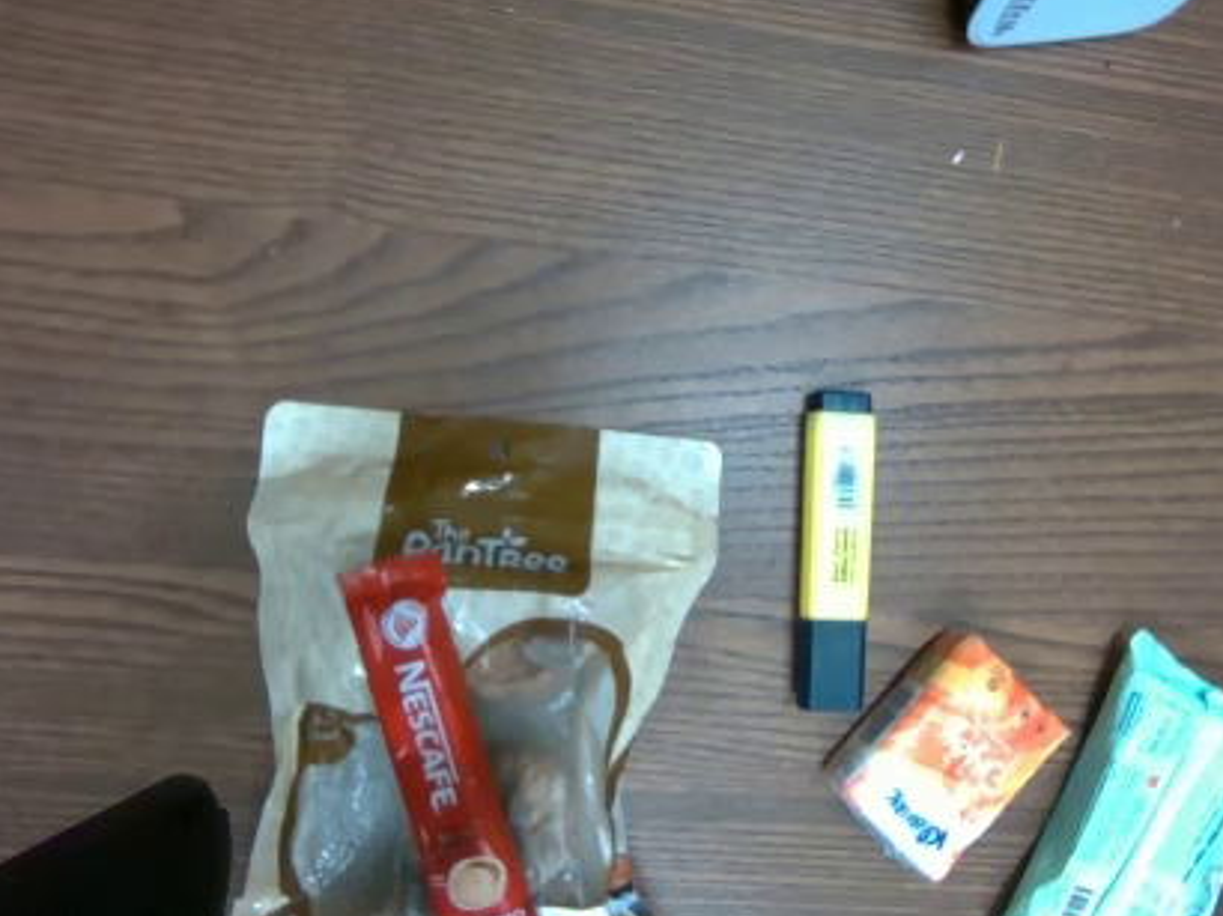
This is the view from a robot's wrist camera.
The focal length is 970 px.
Query: After mirroring the image horizontally, which of the two has the smaller x coordinate, the orange packet seen at [950, 750] or the teal tissue pack?
Result: The teal tissue pack.
Query: After a left-right flip of the image, is the teal tissue pack to the left or right of the orange packet seen at [950, 750]?
Result: Left.
